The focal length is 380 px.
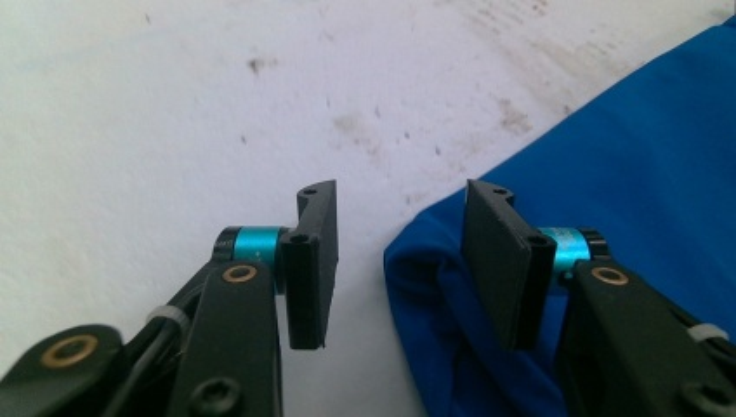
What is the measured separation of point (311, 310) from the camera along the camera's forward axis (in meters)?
0.08

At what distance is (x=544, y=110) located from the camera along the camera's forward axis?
0.17m

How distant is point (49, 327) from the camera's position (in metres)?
0.10

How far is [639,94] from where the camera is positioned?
0.19 metres

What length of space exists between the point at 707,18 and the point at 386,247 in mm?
291

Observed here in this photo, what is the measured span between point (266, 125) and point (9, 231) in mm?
85

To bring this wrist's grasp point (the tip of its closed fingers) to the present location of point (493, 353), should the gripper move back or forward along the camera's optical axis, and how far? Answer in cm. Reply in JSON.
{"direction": "back", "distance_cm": 2.2}

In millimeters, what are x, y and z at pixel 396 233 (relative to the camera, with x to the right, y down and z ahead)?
(10, 8, 128)

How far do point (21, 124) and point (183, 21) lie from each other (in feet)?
0.26

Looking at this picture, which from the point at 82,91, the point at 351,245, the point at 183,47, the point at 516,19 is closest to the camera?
the point at 351,245

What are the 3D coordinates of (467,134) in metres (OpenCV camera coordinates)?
(0.042, -0.031, 0.159)

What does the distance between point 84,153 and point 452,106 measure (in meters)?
0.14

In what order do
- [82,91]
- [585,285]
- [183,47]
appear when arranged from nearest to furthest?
[585,285] → [82,91] → [183,47]

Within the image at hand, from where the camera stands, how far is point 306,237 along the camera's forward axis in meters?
0.07

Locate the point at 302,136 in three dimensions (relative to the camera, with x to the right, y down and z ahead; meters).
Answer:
(-0.025, -0.028, 0.146)

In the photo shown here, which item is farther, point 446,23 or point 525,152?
point 446,23

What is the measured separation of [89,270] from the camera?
0.11 metres

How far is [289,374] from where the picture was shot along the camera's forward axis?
3.96 inches

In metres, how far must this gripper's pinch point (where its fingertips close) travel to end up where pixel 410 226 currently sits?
0.01

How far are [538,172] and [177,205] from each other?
5.24 inches

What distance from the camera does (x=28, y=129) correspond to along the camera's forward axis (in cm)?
13.1

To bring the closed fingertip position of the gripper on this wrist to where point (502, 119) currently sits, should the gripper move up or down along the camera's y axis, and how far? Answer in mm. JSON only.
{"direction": "up", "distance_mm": 42}

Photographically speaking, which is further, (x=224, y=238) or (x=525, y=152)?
(x=525, y=152)

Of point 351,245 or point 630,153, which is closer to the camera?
point 351,245

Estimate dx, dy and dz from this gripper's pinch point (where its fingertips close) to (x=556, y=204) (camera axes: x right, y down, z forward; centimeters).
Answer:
(6.0, -0.4, 2.8)

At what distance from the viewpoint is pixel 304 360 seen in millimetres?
103

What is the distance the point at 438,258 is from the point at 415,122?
0.07m
